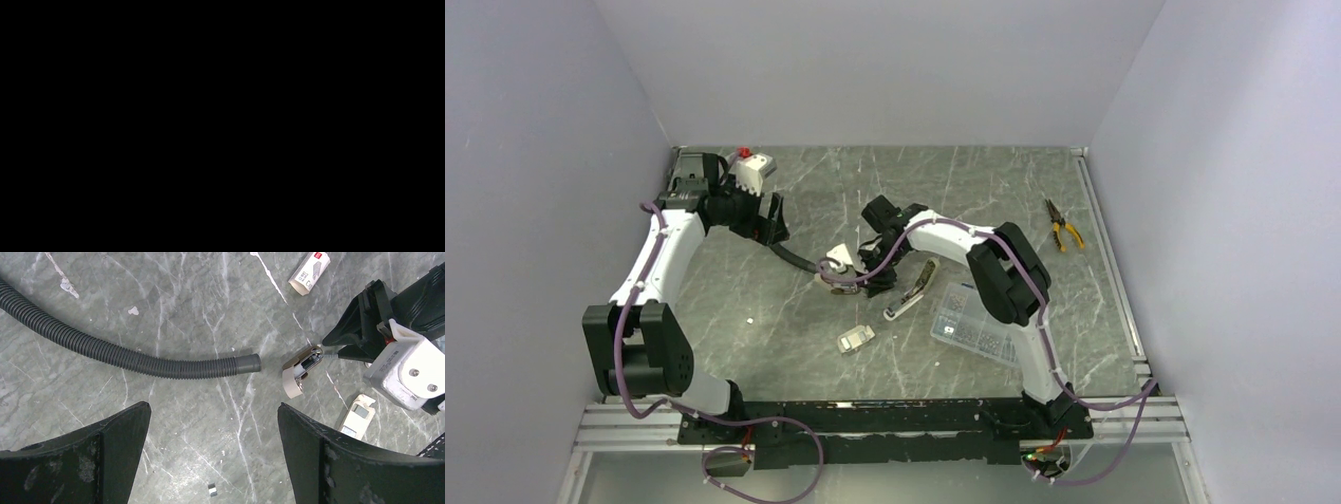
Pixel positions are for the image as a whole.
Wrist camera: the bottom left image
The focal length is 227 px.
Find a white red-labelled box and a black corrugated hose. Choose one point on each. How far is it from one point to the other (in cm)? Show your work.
White red-labelled box: at (310, 270), depth ≈ 30.0 cm
Black corrugated hose: at (131, 357), depth ≈ 26.6 cm
Difference across the image ≈ 25.4 cm
Depth difference = 30.0 - 26.6 = 3.4 cm
Total distance = sqrt(difference across the image^2 + depth difference^2) = sqrt(25.4^2 + 3.4^2) = 25.6 cm
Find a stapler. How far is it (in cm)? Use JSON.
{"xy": [300, 369], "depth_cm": 30.8}
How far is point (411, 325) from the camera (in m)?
0.209
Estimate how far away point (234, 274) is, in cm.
30.3
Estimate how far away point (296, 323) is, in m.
0.324
